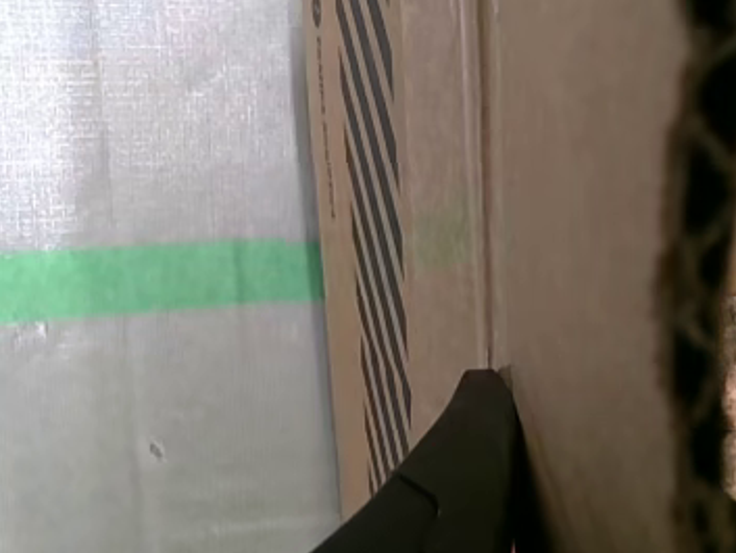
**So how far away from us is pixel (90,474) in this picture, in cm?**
Pixel (90,474) sits about 22.8 cm away.

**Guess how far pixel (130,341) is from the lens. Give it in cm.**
It's about 22.9 cm away.

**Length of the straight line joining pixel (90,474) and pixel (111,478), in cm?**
Estimated: 0.5 cm.

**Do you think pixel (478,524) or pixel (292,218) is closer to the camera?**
Closer: pixel (478,524)

